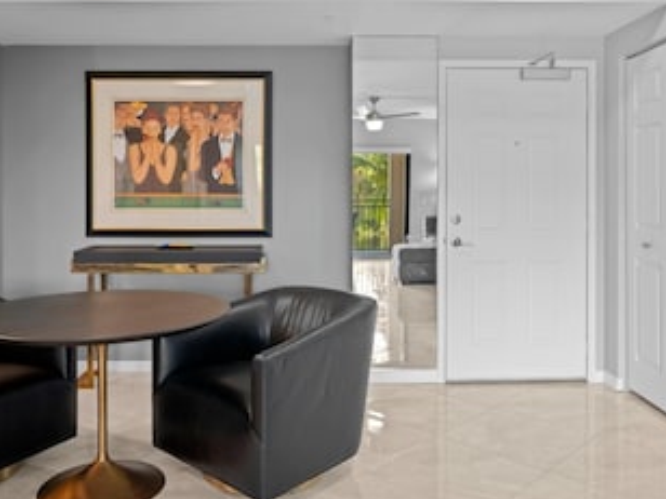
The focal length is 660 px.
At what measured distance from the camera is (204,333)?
3082mm

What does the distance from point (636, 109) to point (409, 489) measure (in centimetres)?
251

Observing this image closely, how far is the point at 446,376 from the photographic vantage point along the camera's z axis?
4.33 metres

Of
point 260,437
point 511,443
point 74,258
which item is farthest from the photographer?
point 74,258

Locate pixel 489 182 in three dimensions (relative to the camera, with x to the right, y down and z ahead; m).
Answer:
(0.98, -0.43, 4.21)

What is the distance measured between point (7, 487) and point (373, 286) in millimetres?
2242

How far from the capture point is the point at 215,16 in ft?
11.5

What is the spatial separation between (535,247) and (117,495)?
9.24 ft

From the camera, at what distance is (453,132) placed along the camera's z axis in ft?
13.7

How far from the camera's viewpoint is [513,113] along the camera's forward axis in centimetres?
418

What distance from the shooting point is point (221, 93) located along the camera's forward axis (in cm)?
431

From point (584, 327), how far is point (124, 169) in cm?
316

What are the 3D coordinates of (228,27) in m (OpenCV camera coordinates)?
(-0.62, -1.31, 3.76)

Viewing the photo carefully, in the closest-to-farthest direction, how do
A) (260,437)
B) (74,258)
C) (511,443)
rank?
(260,437), (511,443), (74,258)

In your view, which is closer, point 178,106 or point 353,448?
point 353,448

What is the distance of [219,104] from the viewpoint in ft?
14.2

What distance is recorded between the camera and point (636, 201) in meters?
3.91

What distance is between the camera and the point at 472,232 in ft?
13.9

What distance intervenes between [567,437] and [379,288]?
1330mm

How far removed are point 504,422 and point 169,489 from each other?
1810 millimetres

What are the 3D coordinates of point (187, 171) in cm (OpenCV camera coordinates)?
(-98, -53, 437)

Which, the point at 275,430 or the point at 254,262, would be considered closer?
the point at 275,430

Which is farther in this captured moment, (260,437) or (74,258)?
(74,258)
